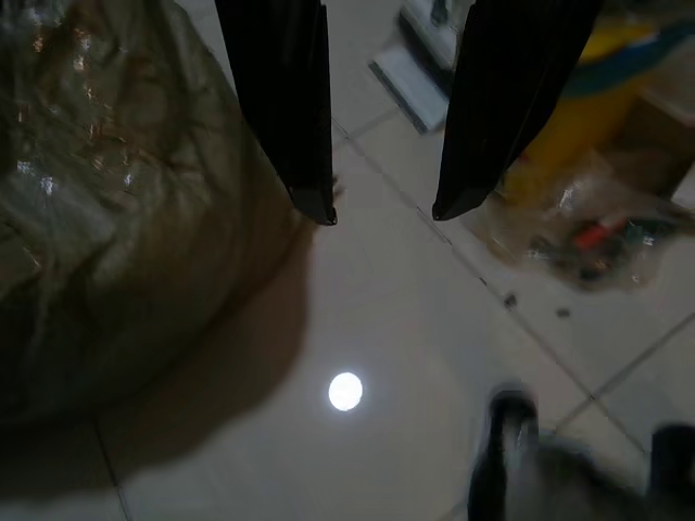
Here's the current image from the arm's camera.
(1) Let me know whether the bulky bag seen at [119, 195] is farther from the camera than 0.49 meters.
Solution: no
